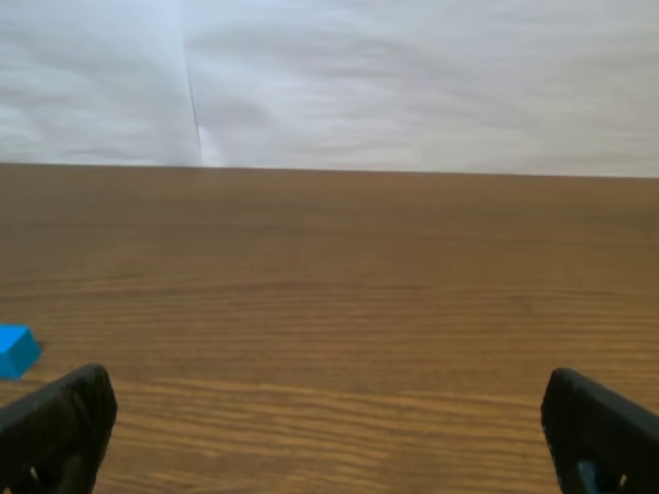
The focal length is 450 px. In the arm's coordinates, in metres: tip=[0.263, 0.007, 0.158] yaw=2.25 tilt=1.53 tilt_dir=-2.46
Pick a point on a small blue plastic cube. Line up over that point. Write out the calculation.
Small blue plastic cube: at (6, 351)
Spot straight below the gripper: below the picture
Gap right in the picture ≈ -0.227 m
Gap up in the picture ≈ 0.158 m
Picture right, in the arm's axes = (cos(yaw), sin(yaw)) = (cos(2.25), sin(2.25)) = (-0.628, 0.778)
Picture up, in the arm's axes = (-sin(yaw), cos(yaw)) = (-0.778, -0.628)
Move = gap right * picture right + gap up * picture up = -0.227 * (-0.628, 0.778) + 0.158 * (-0.778, -0.628) = (0.020, -0.276) m
Goal = tip + move = (0.263, 0.007) + (0.020, -0.276) = (0.283, -0.269) m
Length of the move = sqrt(0.020^2 + (-0.276)^2) = 0.277 m
Lined up before moving (within 0.02 m)? 0.277 >= 0.02, so no
